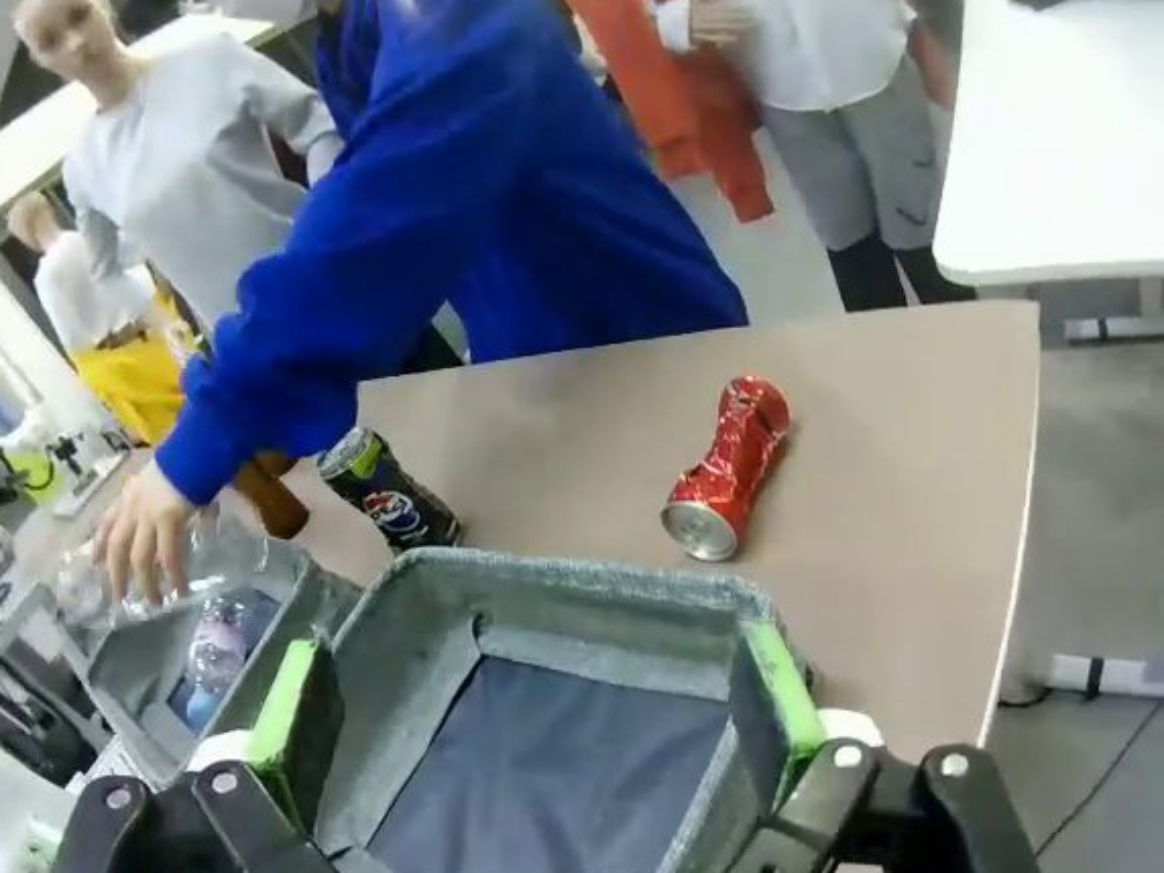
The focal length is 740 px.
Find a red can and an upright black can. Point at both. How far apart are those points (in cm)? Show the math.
Red can: at (727, 473), depth ~ 44.8 cm
Upright black can: at (387, 491), depth ~ 58.9 cm
Gap across the image ~ 23.7 cm
Depth gap = 58.9 - 44.8 = 14.1 cm
Straight-line distance = sqrt(gap across the image**2 + depth gap**2) = sqrt(23.7**2 + 14.1**2) = 27.6 cm
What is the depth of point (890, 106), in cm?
107.4
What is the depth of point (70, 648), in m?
0.787
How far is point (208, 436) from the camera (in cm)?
55.4
